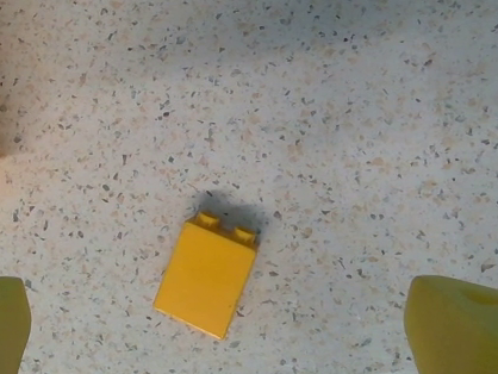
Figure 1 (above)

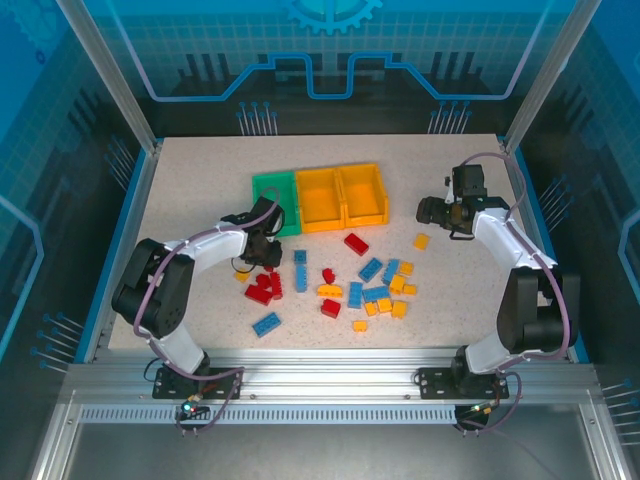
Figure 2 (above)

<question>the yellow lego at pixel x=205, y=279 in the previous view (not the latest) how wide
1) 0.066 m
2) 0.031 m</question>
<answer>2) 0.031 m</answer>
